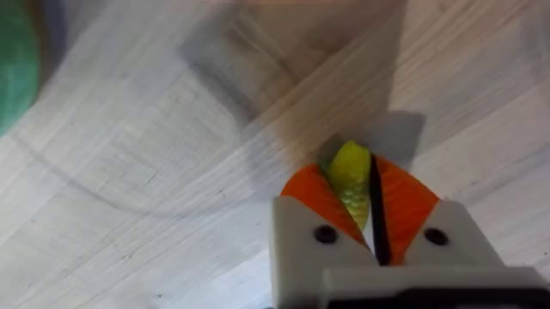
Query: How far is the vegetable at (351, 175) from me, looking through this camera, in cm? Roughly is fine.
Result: 19 cm
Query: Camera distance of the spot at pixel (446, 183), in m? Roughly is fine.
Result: 0.22 m
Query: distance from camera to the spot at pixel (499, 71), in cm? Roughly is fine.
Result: 18 cm
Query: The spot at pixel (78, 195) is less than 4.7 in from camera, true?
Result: nope
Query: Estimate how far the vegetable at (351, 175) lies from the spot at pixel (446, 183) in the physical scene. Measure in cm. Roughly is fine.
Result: 8 cm
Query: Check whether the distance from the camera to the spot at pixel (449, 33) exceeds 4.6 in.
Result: yep
